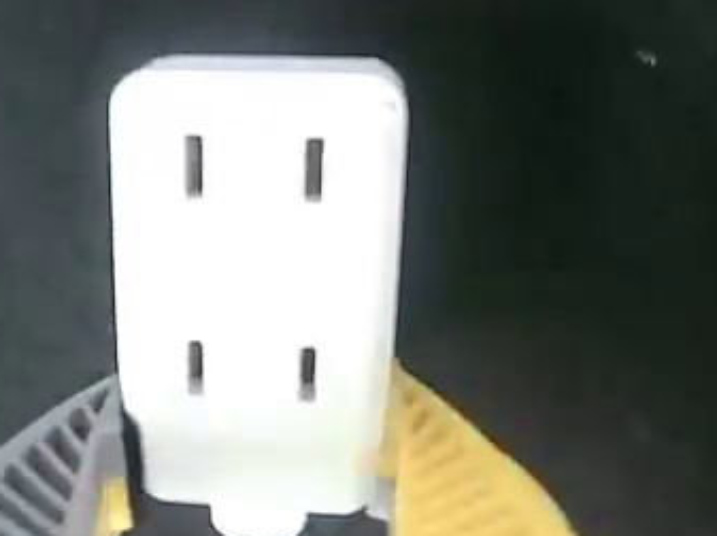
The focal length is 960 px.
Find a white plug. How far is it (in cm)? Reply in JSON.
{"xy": [254, 164], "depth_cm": 10.4}
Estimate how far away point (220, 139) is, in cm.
10.3
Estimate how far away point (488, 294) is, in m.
0.14
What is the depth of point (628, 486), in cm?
14.1
